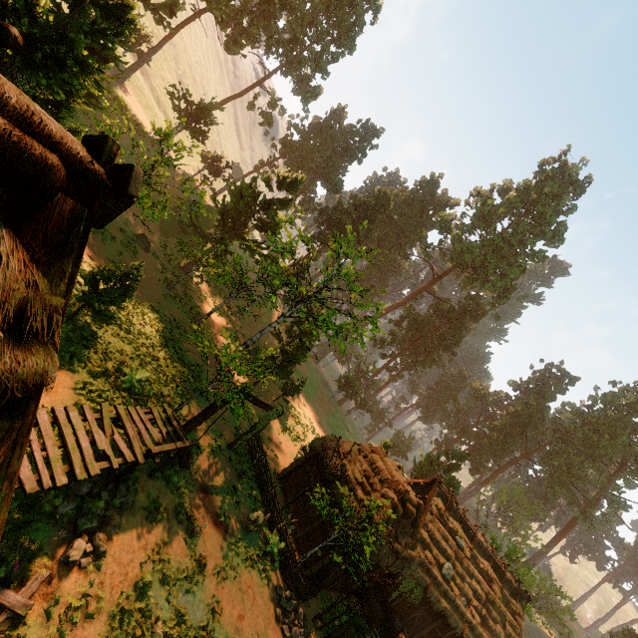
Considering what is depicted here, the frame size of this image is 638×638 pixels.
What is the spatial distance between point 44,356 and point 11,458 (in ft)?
3.31

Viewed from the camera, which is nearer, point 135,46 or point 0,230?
point 0,230

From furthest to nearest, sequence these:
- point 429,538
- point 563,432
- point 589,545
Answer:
point 589,545, point 563,432, point 429,538

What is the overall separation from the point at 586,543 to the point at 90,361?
344 ft

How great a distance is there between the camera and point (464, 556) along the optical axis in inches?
887

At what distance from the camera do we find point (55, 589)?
278 inches

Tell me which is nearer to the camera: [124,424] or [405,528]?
[124,424]

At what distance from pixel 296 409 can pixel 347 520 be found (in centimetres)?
1867

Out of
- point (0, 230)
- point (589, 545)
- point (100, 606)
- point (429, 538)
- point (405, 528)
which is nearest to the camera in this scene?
point (0, 230)

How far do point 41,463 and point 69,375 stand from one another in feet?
16.1

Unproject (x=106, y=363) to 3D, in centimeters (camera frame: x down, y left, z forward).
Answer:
(174, 837, 1255)

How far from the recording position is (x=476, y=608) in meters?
21.7

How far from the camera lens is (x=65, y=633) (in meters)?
6.81

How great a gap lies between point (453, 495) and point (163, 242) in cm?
3271

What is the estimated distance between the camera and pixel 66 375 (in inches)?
418

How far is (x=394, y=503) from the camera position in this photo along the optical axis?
56.1 feet

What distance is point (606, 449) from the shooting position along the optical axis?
2025 inches

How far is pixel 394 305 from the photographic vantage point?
55344 millimetres

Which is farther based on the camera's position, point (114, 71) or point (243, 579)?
point (114, 71)

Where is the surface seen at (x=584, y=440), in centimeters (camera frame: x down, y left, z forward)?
(2027, -4445, 5338)

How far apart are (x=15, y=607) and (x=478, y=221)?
59.0 metres

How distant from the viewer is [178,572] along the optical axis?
10.1 m

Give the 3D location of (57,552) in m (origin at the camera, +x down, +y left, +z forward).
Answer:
(5.45, 6.10, 7.44)
